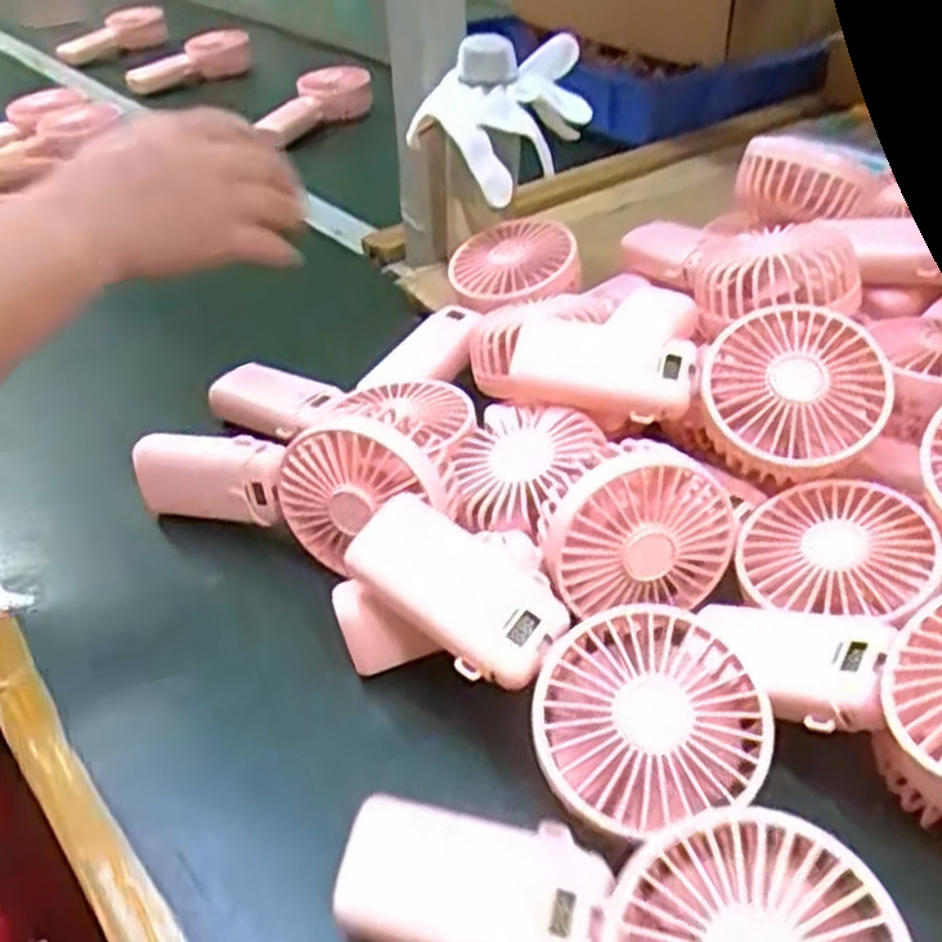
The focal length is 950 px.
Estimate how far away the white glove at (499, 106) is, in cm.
62.9
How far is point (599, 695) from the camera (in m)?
0.369
